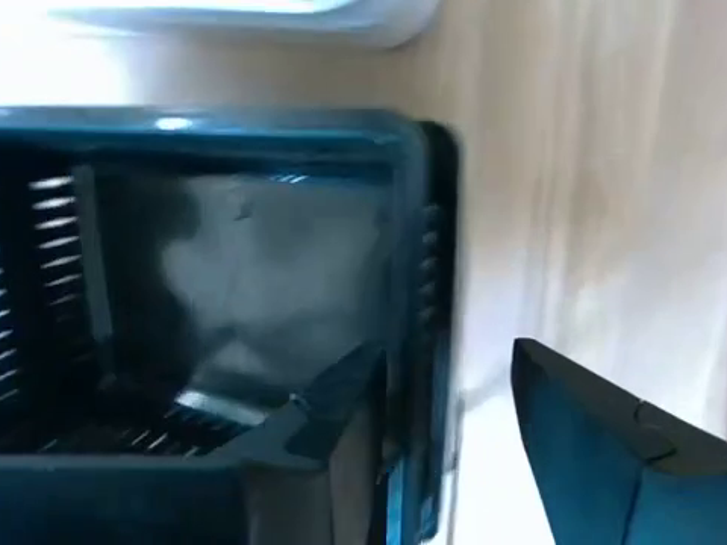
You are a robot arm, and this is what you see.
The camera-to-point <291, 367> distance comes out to 0.209 m.
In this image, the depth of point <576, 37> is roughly 0.185 m.
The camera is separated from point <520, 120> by 0.198 m.
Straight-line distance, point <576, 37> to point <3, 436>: 0.252 m.
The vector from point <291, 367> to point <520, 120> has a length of 0.140 m.
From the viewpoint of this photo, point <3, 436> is 0.175 m away.
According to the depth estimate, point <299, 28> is 0.210 m from the camera.
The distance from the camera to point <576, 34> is 0.185 m.
